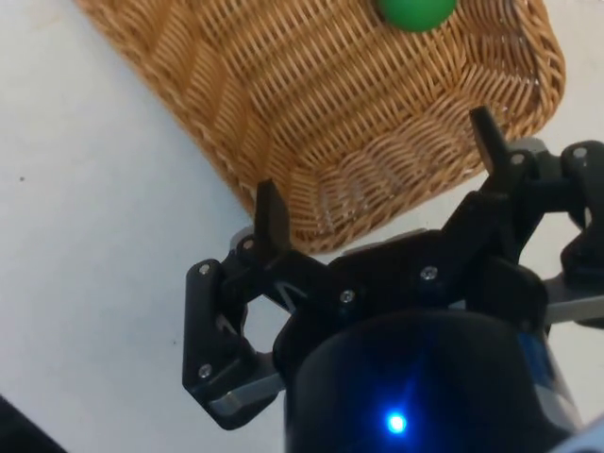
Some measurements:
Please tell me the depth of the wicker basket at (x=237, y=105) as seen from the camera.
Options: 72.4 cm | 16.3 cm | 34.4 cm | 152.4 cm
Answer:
34.4 cm
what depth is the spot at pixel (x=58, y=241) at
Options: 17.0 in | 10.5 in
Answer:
17.0 in
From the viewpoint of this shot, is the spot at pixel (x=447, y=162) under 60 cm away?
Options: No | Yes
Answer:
Yes
